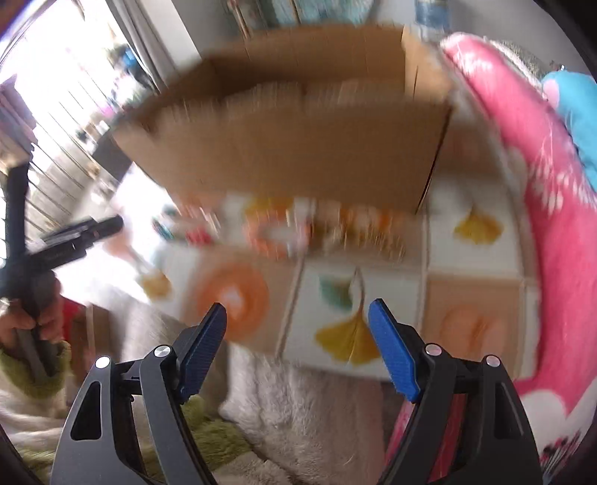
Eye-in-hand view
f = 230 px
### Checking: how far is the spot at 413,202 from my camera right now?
151mm

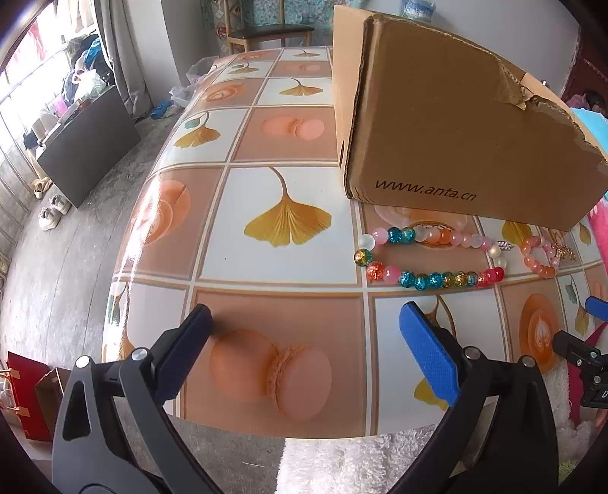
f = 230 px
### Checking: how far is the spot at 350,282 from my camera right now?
123mm

